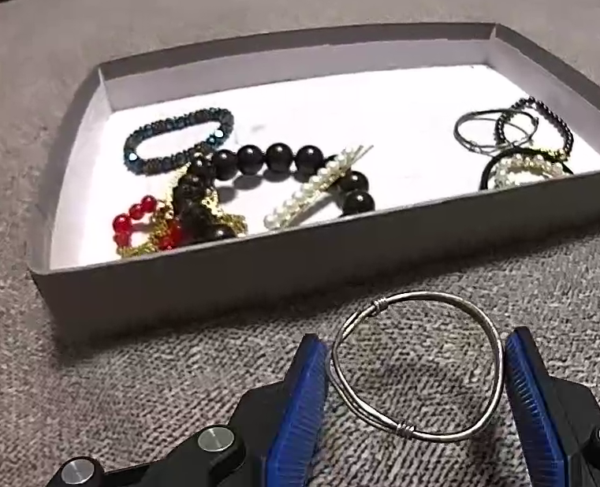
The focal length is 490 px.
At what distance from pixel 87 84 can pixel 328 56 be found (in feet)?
0.523

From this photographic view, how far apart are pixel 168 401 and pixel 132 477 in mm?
67

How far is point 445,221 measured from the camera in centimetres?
16.9

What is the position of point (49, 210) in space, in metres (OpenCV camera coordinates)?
(-0.105, -0.012, 0.182)

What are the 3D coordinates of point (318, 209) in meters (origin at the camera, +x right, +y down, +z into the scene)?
(0.008, -0.015, 0.215)

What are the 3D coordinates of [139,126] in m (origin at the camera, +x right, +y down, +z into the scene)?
(-0.101, -0.069, 0.281)

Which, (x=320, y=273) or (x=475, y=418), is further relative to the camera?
(x=320, y=273)

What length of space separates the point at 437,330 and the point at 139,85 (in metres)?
0.240

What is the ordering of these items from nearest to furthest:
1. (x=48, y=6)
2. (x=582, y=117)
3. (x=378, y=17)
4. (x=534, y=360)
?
1. (x=534, y=360)
2. (x=582, y=117)
3. (x=378, y=17)
4. (x=48, y=6)

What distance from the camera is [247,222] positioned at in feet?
0.689

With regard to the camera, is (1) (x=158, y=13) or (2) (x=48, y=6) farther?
(2) (x=48, y=6)

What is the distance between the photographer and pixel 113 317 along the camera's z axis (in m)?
0.160

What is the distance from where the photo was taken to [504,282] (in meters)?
0.176

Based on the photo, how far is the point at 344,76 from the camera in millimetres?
319

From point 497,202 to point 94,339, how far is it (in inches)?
6.20

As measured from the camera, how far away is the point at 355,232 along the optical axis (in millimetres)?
161

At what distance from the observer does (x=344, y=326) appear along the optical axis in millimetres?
153

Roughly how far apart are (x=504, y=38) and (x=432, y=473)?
12.20 inches

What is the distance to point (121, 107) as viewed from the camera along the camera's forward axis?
0.296m

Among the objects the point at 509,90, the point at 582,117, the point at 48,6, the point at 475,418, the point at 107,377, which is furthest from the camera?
the point at 48,6

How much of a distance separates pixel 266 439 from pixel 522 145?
229 mm

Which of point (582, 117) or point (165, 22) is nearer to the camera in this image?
point (582, 117)

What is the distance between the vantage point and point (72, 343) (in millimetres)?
165
